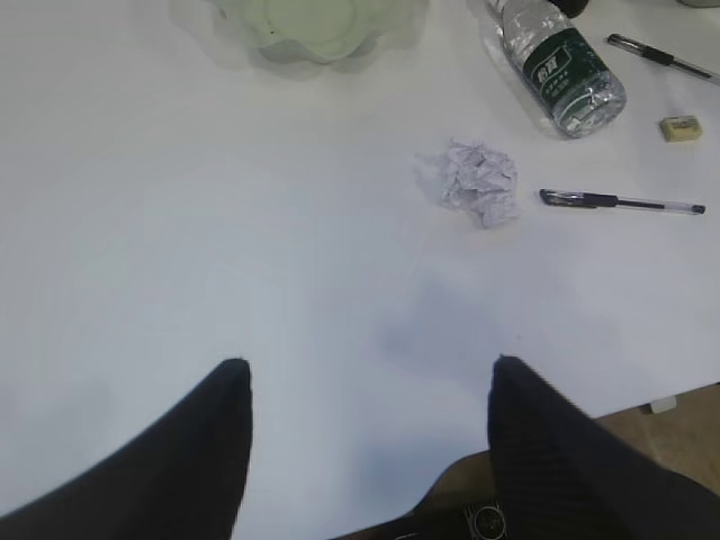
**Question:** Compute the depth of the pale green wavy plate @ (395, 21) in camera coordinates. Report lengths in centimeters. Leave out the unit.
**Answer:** 55.5

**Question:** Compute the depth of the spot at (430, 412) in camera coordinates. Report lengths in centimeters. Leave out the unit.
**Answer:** 40.8

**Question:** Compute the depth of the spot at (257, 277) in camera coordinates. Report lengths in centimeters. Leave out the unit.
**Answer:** 43.8

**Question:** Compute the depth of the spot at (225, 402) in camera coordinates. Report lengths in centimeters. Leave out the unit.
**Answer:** 10.0

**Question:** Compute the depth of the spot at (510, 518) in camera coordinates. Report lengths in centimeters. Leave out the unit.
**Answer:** 10.5

